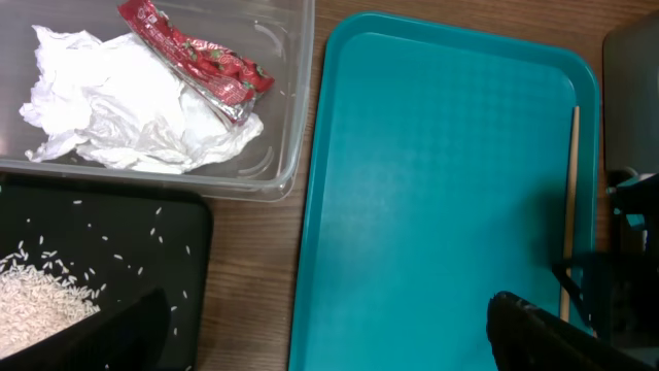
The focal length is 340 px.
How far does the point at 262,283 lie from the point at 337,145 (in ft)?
0.492

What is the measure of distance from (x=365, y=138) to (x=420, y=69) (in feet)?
0.321

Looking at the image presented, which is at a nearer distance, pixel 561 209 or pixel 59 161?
pixel 59 161

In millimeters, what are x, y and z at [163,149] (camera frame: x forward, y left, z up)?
(264, 132, 29)

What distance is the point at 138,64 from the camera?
286 millimetres

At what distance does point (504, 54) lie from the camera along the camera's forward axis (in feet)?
1.197

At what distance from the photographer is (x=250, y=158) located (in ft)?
1.027

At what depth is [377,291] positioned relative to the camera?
1.063 feet

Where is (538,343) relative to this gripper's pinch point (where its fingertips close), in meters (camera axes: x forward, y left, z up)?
(-0.022, -0.047, -0.001)

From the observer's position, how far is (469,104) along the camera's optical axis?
356 mm

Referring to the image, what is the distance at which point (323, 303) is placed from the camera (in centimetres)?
31.5

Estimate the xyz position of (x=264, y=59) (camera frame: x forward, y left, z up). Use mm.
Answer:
(327, 65, 125)

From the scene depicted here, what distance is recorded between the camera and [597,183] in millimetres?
371

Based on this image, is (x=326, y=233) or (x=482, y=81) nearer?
(x=326, y=233)

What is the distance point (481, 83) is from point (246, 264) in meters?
0.307

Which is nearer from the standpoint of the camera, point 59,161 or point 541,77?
point 59,161

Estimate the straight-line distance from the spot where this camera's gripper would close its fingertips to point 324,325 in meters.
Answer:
0.239

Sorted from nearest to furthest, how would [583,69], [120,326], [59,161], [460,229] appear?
1. [120,326]
2. [59,161]
3. [460,229]
4. [583,69]

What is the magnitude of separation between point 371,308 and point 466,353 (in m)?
0.109

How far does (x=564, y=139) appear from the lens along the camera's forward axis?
0.369m

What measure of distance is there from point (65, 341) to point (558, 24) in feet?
1.639

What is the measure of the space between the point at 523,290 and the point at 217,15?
41.5 cm

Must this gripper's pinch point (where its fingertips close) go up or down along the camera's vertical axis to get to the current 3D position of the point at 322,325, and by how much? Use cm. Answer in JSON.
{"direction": "down", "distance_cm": 9.6}

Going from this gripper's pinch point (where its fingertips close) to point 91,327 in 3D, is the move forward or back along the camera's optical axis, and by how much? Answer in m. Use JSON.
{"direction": "back", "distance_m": 0.028}

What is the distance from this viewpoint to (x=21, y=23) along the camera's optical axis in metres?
0.293

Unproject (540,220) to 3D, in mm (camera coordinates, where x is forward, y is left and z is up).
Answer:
(356, -225, -36)

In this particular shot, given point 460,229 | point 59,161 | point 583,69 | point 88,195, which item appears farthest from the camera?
point 583,69
